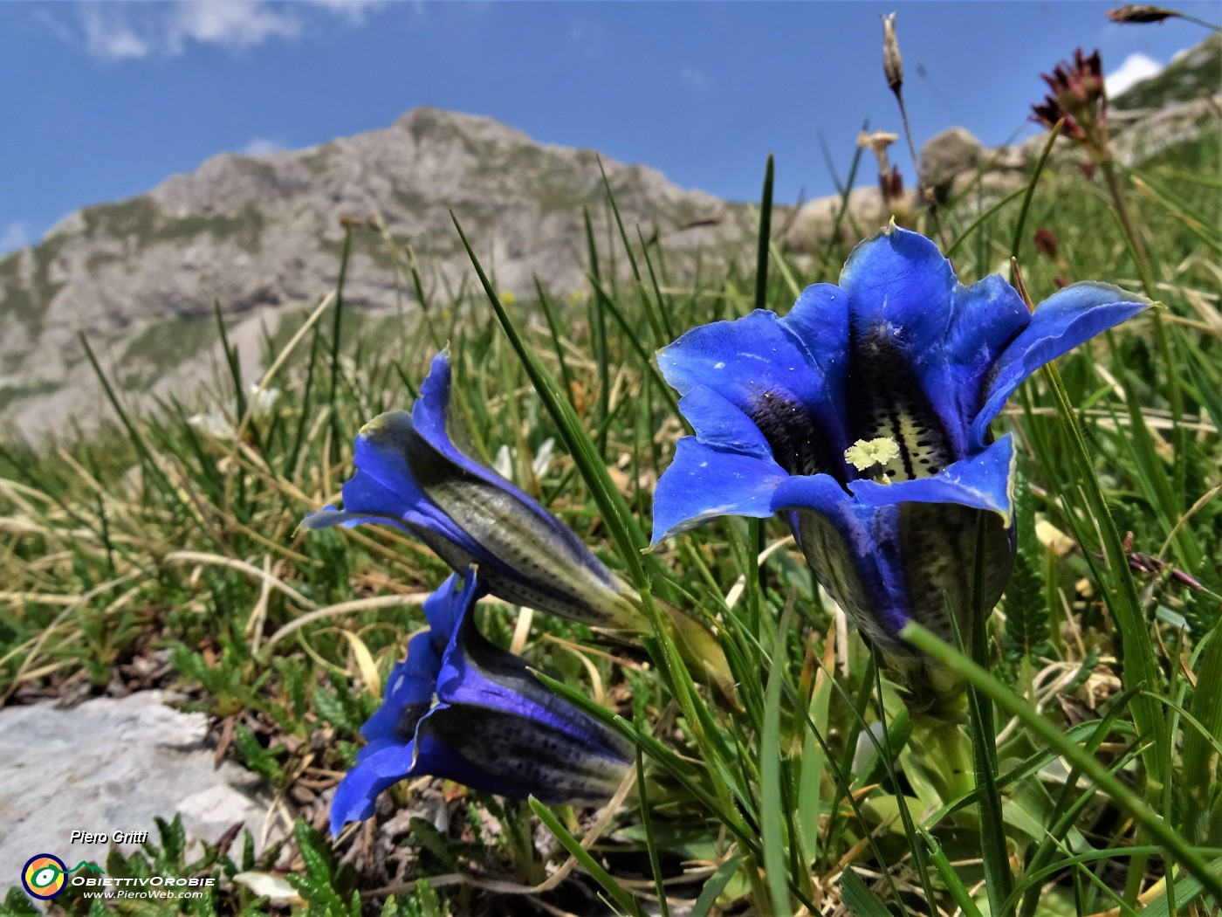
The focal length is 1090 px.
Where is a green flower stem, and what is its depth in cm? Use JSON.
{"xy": [700, 651], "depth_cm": 12.4}
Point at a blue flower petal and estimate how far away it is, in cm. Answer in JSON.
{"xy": [934, 320], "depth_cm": 10.4}
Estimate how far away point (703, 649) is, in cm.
12.4
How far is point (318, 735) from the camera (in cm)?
17.8
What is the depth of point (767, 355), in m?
0.11
